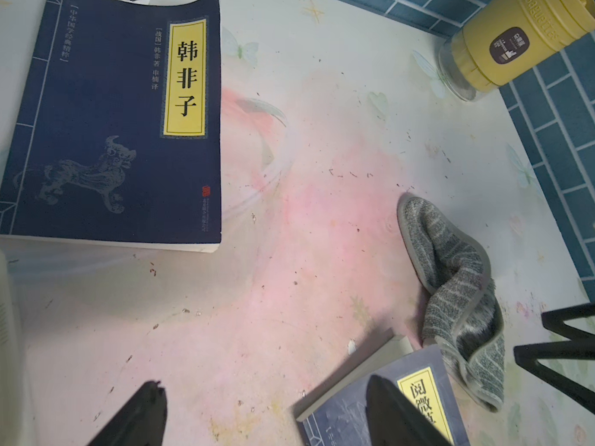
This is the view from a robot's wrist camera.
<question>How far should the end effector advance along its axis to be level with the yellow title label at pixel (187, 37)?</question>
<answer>Around 19.9 cm.</answer>
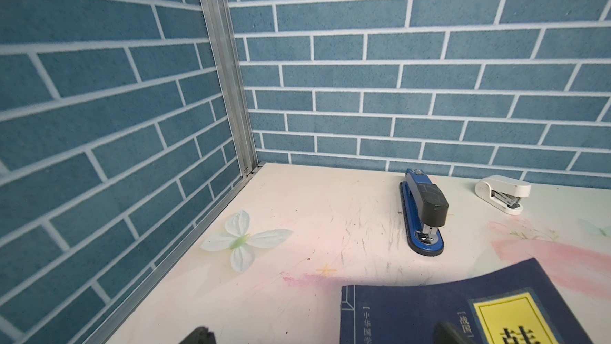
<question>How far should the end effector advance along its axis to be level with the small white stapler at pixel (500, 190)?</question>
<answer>Around 24.0 cm.</answer>
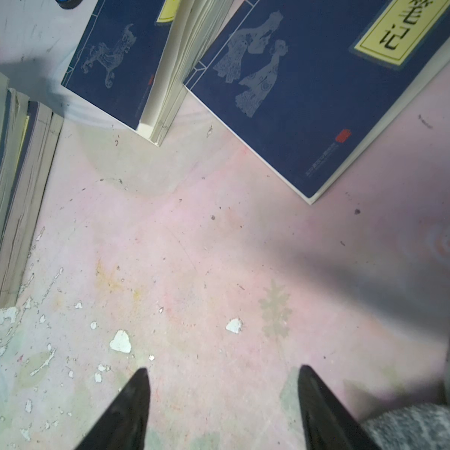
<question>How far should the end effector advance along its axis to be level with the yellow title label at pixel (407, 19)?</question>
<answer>Around 10.9 cm.</answer>
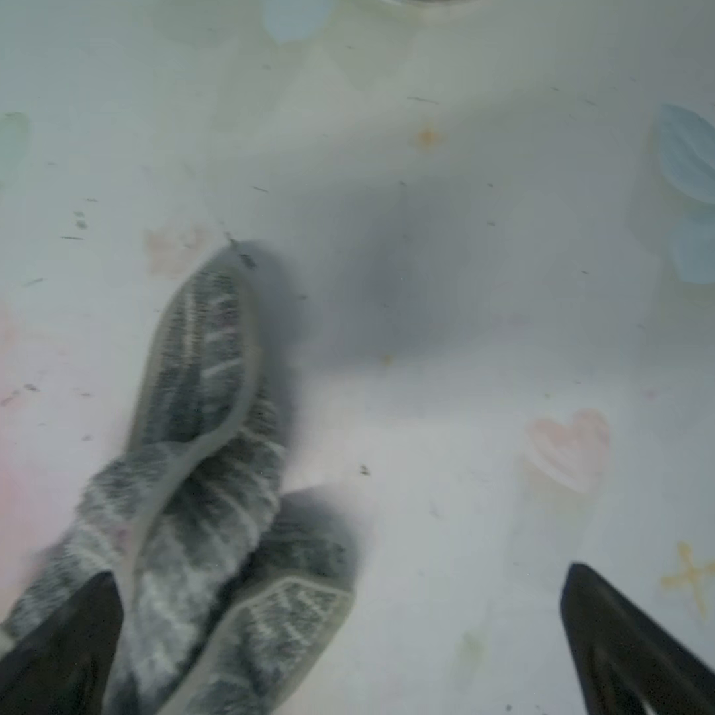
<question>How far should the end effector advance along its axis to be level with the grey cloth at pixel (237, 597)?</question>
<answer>Around 3.8 cm.</answer>
